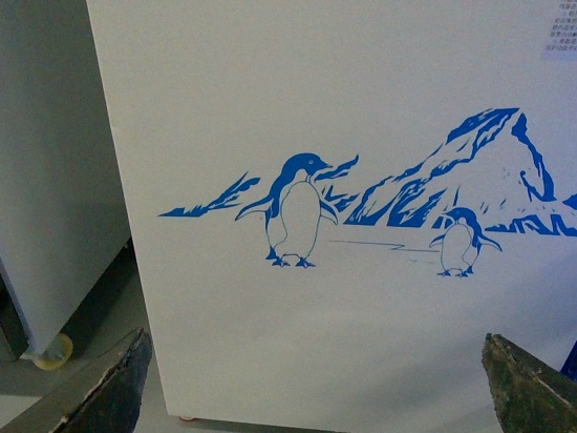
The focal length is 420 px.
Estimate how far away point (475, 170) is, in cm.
37.9
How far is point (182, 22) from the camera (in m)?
0.341
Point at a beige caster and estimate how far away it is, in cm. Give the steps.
Location: (52, 354)
Edge pixels: (41, 368), (70, 340)
Size in the image = √((70 − 41)² + (368 − 340)²) = 40 px
Real size ≈ 7.0 cm
Depth = focal length × real size / size in the image = 420 × 7.0 / 40 = 73.5 cm
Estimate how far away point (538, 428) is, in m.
0.080
